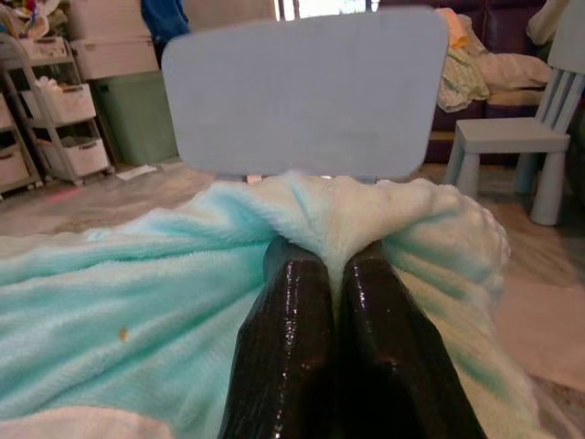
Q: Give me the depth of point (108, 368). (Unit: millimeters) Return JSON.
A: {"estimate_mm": 91}
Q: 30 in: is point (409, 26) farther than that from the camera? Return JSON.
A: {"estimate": false}
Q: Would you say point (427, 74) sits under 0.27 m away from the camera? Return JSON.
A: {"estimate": false}
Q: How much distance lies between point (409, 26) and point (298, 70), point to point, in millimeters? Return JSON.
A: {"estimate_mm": 129}
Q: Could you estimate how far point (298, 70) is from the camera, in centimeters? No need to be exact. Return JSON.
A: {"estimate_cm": 44}
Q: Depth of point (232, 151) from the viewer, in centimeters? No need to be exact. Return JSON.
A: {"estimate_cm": 50}
